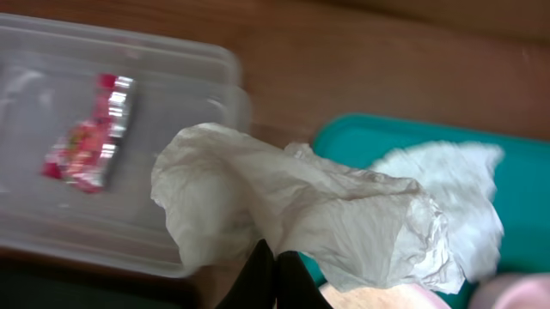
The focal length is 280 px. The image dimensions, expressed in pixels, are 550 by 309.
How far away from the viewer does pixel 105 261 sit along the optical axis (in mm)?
307

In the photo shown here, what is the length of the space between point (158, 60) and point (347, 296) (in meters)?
0.333

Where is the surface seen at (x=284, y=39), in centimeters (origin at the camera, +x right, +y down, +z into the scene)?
(0.8, -13.9, 33.4)

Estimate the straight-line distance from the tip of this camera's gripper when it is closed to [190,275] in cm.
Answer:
25.1

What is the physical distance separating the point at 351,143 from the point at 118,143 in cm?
26.9

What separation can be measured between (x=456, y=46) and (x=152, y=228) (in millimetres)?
409

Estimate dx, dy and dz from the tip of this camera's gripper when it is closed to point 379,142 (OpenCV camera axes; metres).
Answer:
(0.115, -0.049, 0.216)

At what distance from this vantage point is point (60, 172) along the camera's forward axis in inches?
11.97

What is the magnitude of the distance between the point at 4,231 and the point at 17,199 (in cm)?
3.8

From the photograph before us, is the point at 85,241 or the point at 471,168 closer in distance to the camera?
the point at 471,168

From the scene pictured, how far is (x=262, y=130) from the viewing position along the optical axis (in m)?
0.322

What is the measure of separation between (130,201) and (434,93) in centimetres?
36.9

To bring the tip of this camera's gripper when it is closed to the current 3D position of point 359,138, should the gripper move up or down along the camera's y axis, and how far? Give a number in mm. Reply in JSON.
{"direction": "up", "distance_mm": 53}

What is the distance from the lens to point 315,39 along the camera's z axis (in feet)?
1.090

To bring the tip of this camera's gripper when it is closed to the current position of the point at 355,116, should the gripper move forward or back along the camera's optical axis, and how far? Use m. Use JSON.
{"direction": "forward", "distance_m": 0.215}

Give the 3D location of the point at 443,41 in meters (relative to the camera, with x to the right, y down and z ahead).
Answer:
(0.196, -0.134, 0.326)

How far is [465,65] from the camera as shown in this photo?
0.321 metres

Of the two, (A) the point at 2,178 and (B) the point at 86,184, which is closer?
(B) the point at 86,184

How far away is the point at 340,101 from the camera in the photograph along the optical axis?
322 mm

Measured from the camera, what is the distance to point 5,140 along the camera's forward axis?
33.1 cm

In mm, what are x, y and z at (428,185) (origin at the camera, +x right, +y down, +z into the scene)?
(158, 32, 290)

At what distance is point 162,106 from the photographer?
327 mm

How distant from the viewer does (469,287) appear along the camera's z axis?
287mm

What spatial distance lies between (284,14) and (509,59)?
0.879ft
